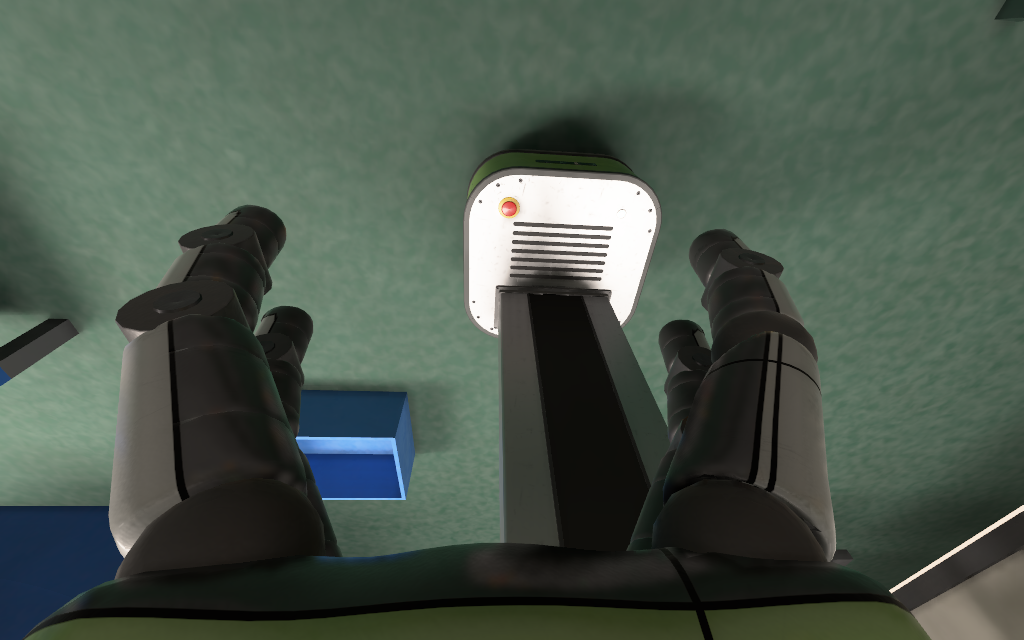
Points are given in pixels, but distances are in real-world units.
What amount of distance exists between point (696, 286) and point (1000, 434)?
6.286 feet

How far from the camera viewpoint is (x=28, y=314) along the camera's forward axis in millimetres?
1235

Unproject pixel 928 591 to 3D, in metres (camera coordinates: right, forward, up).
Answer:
(2.992, 2.711, -1.950)

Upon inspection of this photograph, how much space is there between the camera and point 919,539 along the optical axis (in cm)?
242.4

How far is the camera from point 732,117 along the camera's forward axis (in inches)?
38.29

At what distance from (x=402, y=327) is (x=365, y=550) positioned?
1.71m

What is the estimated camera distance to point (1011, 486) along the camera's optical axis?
6.839 ft

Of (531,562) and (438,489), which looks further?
(438,489)

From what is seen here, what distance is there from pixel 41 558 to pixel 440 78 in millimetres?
2648

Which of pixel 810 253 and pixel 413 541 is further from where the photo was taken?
pixel 413 541

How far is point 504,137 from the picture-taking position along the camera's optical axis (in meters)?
0.98

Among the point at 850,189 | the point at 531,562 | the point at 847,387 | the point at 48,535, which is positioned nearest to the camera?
the point at 531,562

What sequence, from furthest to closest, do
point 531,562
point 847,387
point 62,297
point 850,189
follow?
1. point 847,387
2. point 62,297
3. point 850,189
4. point 531,562

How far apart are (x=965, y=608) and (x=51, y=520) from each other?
212.35 inches

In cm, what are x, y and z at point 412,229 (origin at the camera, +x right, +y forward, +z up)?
(-29.4, 111.5, 26.7)

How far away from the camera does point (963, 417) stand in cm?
171.8

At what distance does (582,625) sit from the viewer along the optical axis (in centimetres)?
2.8

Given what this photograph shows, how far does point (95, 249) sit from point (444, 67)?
116.2 cm

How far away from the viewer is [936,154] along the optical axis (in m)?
1.04

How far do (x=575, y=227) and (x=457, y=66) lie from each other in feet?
1.55

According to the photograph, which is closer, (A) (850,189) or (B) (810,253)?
(A) (850,189)

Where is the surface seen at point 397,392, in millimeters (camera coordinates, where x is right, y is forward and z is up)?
(-453, 1493, -287)

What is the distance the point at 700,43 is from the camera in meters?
0.88
